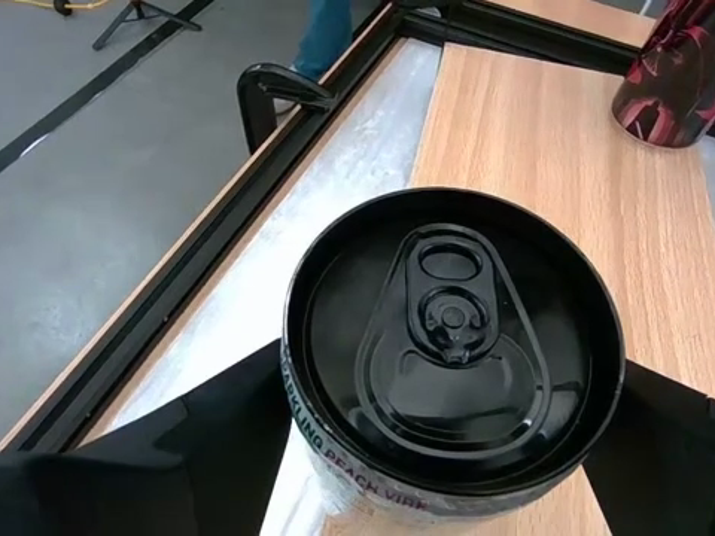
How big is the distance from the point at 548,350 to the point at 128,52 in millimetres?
2115

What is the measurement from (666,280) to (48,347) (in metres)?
1.31

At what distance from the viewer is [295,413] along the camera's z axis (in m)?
0.08

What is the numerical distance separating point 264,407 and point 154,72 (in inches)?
77.72

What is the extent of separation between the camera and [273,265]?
0.32m

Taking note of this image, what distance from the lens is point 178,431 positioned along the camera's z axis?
0.06 m

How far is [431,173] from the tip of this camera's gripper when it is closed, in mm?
222

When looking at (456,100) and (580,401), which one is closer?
(580,401)

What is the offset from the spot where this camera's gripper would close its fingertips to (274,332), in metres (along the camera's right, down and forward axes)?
(-0.064, 0.019, 0.186)

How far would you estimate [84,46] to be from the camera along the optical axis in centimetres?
183.5

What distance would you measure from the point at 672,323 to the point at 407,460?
24.3 cm

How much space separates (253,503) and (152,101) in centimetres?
184.7

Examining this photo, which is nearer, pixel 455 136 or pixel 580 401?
pixel 580 401

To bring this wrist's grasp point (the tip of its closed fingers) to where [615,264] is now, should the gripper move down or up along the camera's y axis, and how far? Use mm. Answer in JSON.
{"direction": "up", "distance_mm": 23}

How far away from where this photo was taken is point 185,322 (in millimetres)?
296

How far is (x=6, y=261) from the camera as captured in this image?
1.31 meters

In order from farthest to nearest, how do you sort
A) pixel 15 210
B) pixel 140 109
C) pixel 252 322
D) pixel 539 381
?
1. pixel 140 109
2. pixel 15 210
3. pixel 252 322
4. pixel 539 381

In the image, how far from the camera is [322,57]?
62.68 inches

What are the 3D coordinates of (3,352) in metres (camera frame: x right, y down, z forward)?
(-0.846, 0.202, 1.175)

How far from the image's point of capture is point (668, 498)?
6.6cm

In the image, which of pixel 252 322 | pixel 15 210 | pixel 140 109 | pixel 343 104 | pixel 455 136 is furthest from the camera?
pixel 140 109

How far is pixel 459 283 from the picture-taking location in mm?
85

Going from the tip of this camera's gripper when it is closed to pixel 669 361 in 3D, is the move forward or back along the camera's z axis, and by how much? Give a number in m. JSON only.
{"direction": "forward", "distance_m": 0.133}

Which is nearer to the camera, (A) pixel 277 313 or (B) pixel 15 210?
(A) pixel 277 313

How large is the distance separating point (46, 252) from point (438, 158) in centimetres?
135.2

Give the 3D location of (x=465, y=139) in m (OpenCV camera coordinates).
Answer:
(0.075, -0.089, 0.331)

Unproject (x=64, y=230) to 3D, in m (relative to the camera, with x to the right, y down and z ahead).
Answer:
(-0.818, -0.106, 1.375)
